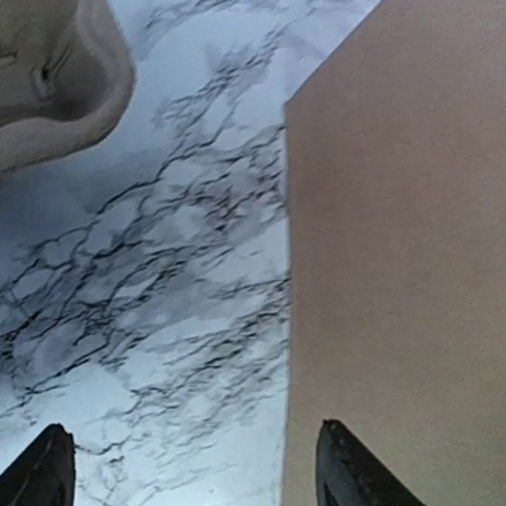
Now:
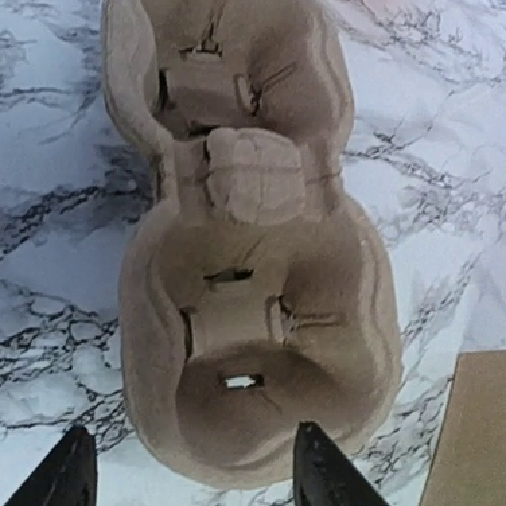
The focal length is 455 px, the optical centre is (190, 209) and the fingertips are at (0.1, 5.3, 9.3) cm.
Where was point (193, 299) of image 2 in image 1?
out of view
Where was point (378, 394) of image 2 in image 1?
[110, 89]
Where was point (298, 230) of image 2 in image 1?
[30, 1]
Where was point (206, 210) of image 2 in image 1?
out of view
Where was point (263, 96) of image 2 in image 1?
out of view
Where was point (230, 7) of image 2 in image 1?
out of view
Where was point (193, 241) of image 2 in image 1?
out of view
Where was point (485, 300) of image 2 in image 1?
[306, 61]
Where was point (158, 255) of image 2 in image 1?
out of view
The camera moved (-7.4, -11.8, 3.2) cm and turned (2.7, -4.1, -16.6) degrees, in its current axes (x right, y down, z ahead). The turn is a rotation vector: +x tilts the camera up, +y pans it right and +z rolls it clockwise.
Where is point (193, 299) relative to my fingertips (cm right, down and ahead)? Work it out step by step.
Same point in image 1: out of view, so can't triangulate
Depth by eye ≈ 18.0 cm
Right of the camera = (x - centre x) * depth / focal length = (193 - 190) * 18.0 / 455 = 0.1 cm
Down from the camera = (y - centre y) * depth / focal length = (299 - 209) * 18.0 / 455 = 3.6 cm
Offset = (right, down, depth) - fingertips = (0.1, 3.6, 18.0) - (0.1, 5.3, 9.3) = (0.0, -1.7, 8.7) cm
Between the fingers? no
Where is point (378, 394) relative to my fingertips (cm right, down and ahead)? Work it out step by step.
Same point in image 1: (110, 89)
Lens distortion: too large to triangulate
Depth by eye ≈ 15.3 cm
Right of the camera ≈ 7.2 cm
Down from the camera ≈ 7.0 cm
Offset = (right, down, depth) - fingertips = (7.2, 7.0, 15.3) - (0.1, 5.3, 9.3) = (7.1, 1.7, 6.0) cm
Between the fingers? no
